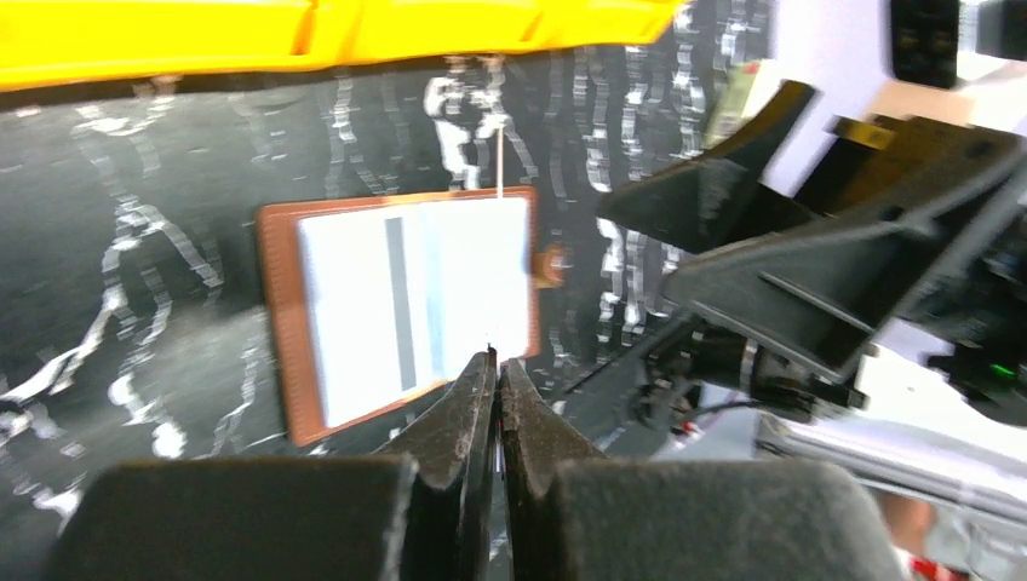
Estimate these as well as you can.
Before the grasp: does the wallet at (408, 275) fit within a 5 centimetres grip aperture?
nope

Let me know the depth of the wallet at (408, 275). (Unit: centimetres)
about 25.4 centimetres

